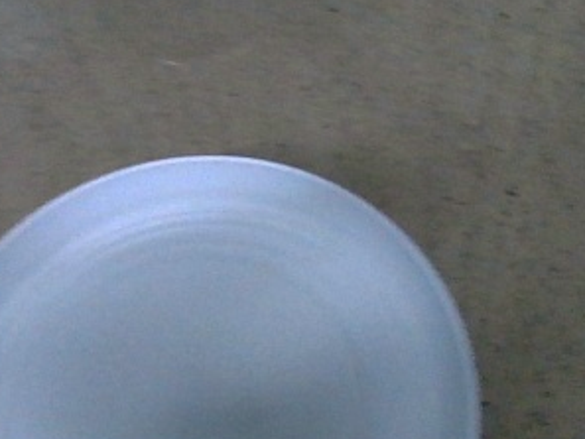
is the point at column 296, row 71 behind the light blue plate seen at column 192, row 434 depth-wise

yes

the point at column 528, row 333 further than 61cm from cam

no

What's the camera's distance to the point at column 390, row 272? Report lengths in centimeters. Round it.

32cm from the camera.

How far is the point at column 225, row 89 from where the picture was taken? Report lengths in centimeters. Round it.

It's 40cm away.

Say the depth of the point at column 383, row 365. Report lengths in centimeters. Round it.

I'd estimate 31cm.

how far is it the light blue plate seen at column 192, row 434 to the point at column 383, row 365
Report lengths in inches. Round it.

Around 3in.

